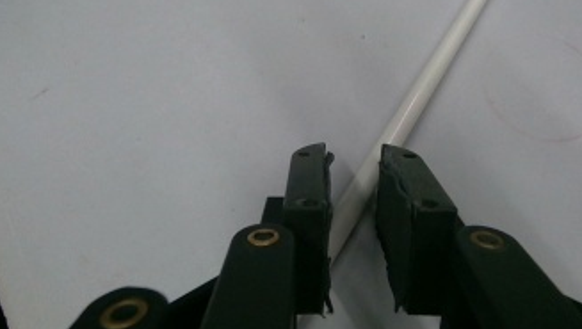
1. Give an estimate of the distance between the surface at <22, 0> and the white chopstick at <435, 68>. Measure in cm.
Somewhere around 15.1 cm.
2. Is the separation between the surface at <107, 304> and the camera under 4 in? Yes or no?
yes
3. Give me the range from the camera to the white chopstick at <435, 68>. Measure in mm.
124 mm or so.
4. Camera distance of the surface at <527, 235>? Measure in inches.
Maybe 4.2 in.
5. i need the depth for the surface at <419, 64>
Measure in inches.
I'd say 4.9 in.
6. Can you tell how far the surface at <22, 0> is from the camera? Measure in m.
0.145 m or so.
